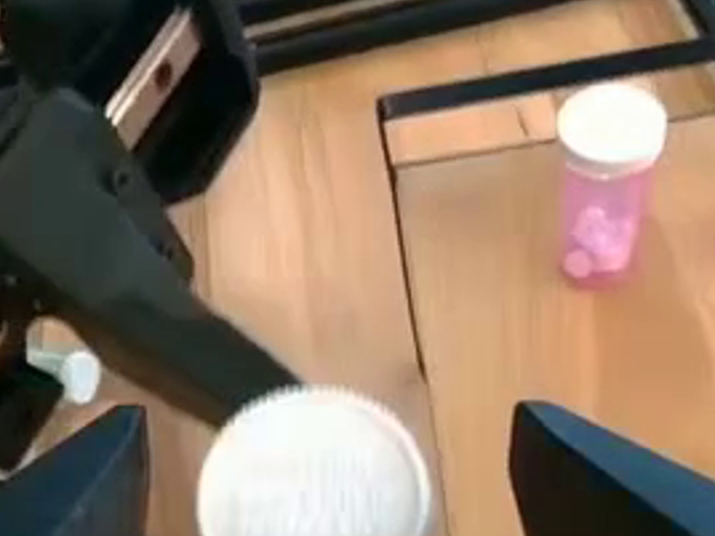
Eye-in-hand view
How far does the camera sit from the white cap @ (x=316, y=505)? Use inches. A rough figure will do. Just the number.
4
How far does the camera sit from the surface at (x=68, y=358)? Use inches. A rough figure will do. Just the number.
18
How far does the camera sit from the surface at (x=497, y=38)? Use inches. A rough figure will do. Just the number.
22
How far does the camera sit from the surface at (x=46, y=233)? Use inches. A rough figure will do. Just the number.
5
